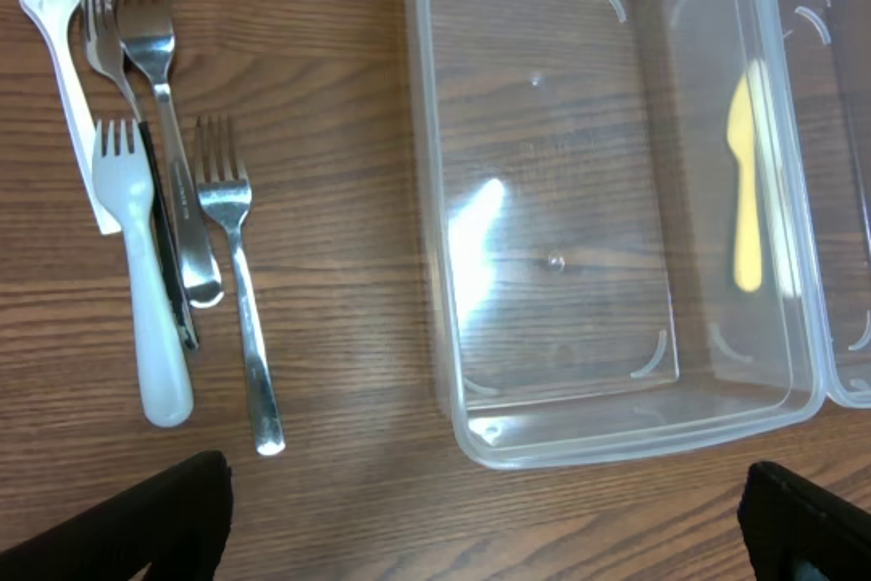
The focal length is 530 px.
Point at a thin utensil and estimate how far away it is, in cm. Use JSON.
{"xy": [123, 183], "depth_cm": 25.8}
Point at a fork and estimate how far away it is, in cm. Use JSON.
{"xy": [223, 192], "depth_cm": 27.2}
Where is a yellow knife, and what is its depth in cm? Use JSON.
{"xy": [739, 120], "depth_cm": 29.0}
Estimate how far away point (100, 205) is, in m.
0.261
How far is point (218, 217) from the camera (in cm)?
27.1
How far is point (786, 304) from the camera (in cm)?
26.3
